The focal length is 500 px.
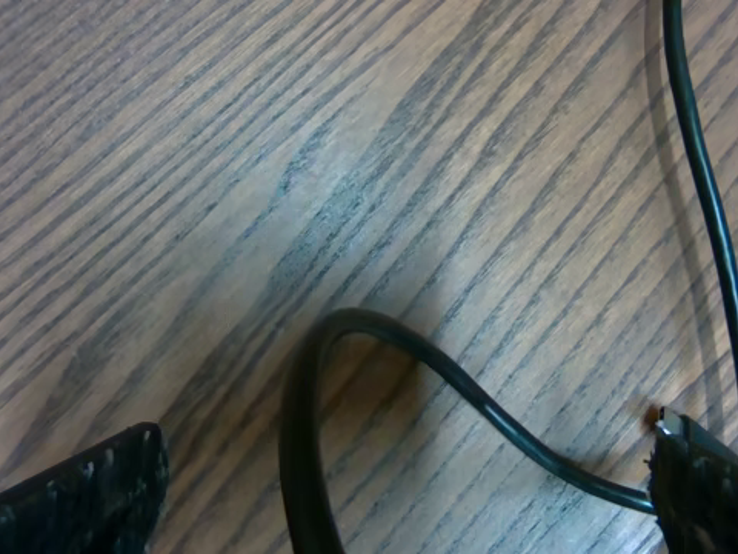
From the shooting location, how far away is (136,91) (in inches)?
5.20

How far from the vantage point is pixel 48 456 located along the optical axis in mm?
126

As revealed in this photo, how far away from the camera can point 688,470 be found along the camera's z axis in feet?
0.26

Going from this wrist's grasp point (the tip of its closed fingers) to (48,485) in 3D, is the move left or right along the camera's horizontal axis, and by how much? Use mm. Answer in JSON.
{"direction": "left", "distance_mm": 51}

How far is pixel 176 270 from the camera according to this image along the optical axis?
130mm

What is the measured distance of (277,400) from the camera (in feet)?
0.42

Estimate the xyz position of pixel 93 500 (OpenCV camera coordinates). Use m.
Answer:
(-0.041, 0.033, 0.078)

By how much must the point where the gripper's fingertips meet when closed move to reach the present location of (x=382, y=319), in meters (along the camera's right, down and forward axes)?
(-0.005, -0.023, 0.036)

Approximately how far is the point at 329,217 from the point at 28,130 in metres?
0.08

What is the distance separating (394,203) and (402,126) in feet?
0.07

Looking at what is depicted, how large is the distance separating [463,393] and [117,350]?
8.7 cm

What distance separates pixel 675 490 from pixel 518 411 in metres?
0.05

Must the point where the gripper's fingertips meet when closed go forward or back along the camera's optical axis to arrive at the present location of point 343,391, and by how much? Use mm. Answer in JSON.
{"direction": "forward", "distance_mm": 35}

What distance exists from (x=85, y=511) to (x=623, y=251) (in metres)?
0.14

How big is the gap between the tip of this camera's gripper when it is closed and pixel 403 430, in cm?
3.6

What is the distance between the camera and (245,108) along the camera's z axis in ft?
0.44

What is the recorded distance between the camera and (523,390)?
0.435ft

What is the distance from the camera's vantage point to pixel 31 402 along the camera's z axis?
0.13 m

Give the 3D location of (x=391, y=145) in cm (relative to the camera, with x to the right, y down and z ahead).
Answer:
(0.6, -3.5, 13.4)

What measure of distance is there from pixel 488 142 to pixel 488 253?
0.03 m

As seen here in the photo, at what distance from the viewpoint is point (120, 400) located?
128mm

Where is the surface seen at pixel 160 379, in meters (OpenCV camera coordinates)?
(-0.051, 0.025, 0.128)
